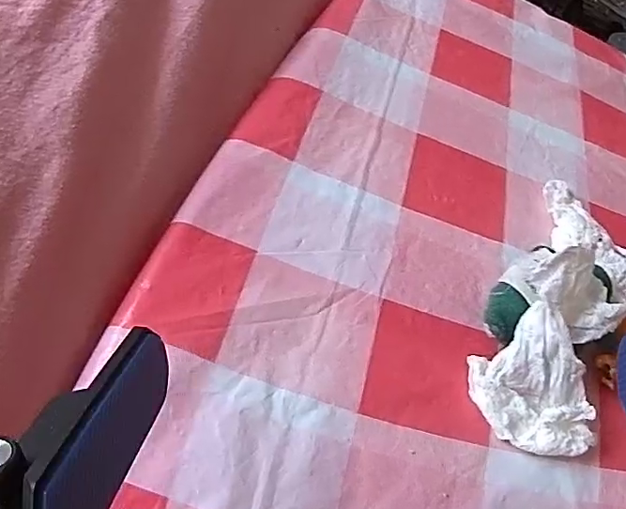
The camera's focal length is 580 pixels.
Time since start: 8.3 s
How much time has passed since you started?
8.3 seconds
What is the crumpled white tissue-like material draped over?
A dark green object
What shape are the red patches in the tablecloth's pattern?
Squares
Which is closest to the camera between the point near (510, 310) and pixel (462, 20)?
point near (510, 310)
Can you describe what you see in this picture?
A red and white checkered tablecloth has crumpled white tissue-like material and a dark green object on it at the right, with a dark gripper finger at the lower left and pink fabric along the left side.
